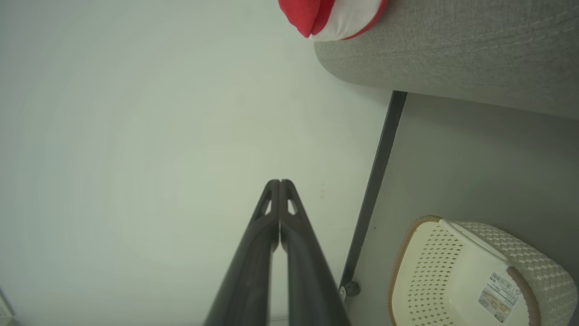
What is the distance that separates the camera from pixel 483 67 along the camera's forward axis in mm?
156

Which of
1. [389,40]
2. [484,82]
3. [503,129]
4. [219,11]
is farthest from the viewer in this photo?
[219,11]

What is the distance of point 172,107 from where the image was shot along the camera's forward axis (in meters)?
0.529

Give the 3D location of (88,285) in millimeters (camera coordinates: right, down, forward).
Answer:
(-671, 359, 706)

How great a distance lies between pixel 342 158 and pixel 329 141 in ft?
0.240

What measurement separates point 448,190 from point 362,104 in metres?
0.305

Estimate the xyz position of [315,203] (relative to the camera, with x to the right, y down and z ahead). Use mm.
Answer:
(84, 82, 743)

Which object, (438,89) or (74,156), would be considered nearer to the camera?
(438,89)

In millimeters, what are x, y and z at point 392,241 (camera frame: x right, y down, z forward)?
(323, 199, 700)

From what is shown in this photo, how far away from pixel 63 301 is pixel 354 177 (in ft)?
3.527

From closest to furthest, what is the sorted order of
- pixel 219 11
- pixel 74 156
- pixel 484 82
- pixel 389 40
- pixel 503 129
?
pixel 484 82 → pixel 389 40 → pixel 503 129 → pixel 219 11 → pixel 74 156

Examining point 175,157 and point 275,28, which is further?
point 175,157

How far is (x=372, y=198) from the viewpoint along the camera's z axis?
0.768m

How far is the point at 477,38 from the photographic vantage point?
0.142m

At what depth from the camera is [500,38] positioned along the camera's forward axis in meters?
0.130

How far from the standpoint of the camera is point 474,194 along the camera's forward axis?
0.452m

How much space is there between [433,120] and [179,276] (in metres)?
0.927

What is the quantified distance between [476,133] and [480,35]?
15.64 inches

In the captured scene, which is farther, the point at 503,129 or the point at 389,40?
the point at 503,129

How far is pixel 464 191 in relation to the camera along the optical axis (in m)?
0.474

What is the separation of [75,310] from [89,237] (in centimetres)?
36.0

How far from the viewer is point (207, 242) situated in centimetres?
73.9

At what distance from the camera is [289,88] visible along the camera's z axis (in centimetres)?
55.9
